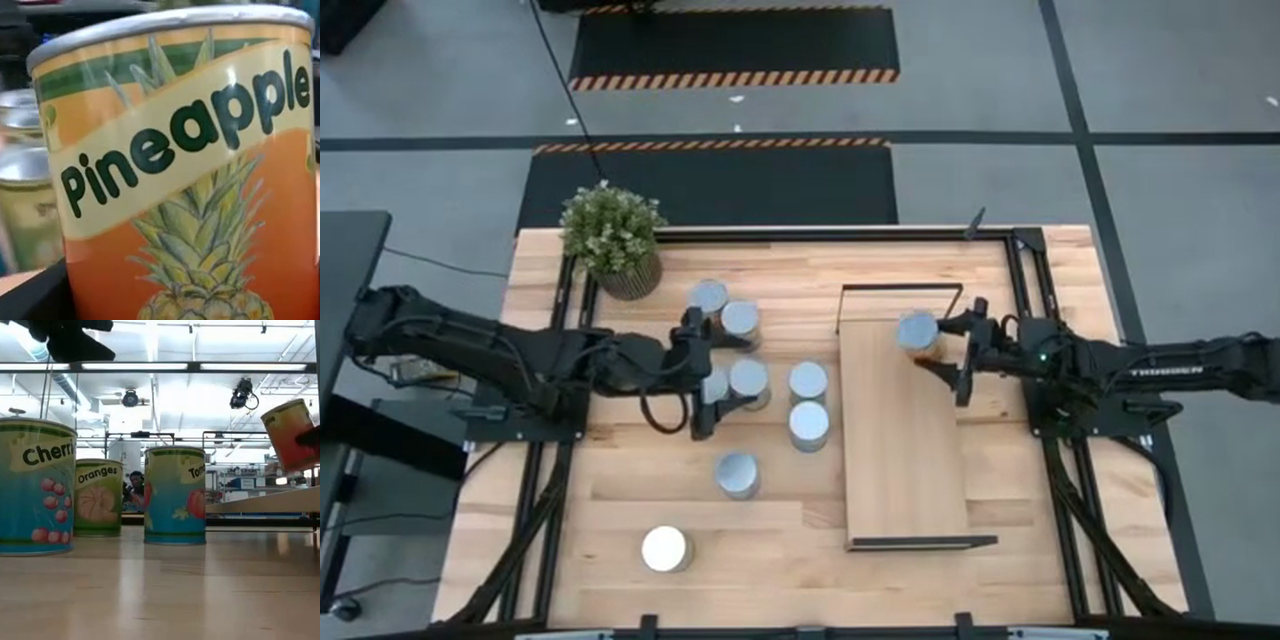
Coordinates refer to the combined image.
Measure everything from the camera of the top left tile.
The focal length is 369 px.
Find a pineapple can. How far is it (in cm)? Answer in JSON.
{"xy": [188, 216], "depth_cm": 7.1}
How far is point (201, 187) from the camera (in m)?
0.070
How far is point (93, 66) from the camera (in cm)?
6.9
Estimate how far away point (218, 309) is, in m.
0.074
